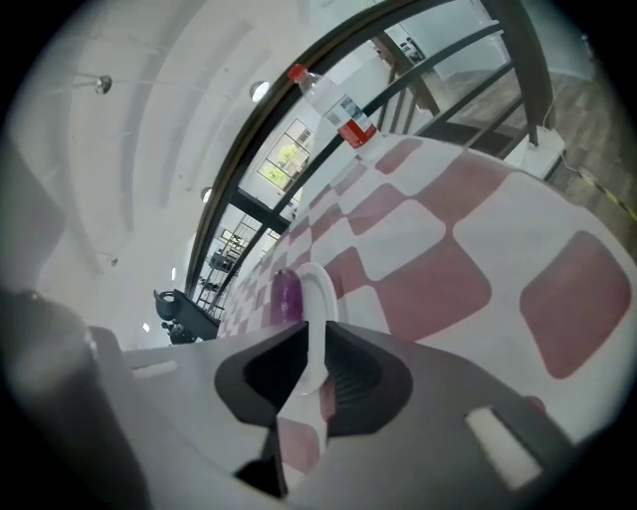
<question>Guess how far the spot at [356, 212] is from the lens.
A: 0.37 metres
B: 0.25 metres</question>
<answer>B: 0.25 metres</answer>
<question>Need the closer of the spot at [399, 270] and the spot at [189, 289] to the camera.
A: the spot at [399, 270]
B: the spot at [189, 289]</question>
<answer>A: the spot at [399, 270]</answer>
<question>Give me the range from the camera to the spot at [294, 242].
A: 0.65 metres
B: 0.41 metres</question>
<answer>B: 0.41 metres</answer>
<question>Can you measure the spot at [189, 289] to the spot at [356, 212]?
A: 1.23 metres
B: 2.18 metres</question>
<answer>A: 1.23 metres</answer>
